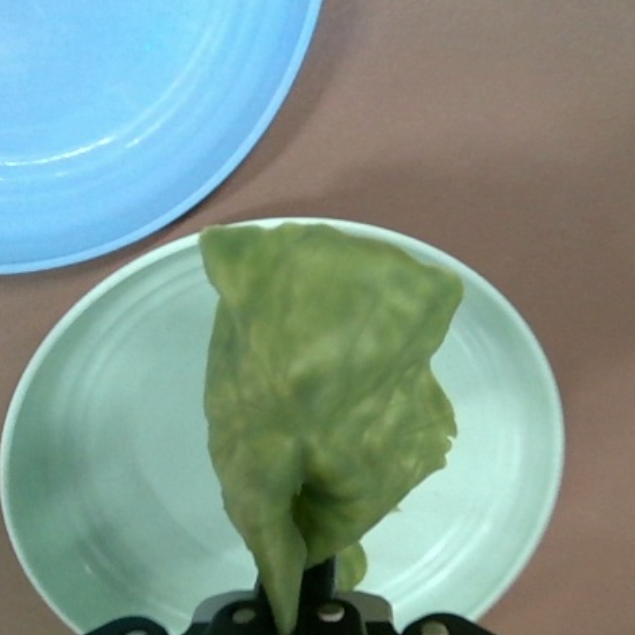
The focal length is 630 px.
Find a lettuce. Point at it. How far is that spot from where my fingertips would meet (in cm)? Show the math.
Where the fingertips would meet: pixel (303, 559), depth ≈ 16.4 cm
Lettuce: pixel (328, 410), depth ≈ 12.0 cm
Ahead = object depth − fingertip depth = 12.0 − 16.4 = -4.4 cm
Right of the fingertips ≈ 0.8 cm
Down from the fingertips ≈ -4.5 cm
Total distance = √(ahead² + right² + down²) = √((-4.4)² + 0.8² + (-4.5)²) = 6.3 cm
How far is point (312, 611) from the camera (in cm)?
11.8
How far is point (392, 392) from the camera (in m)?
0.126
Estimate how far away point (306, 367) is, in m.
0.118
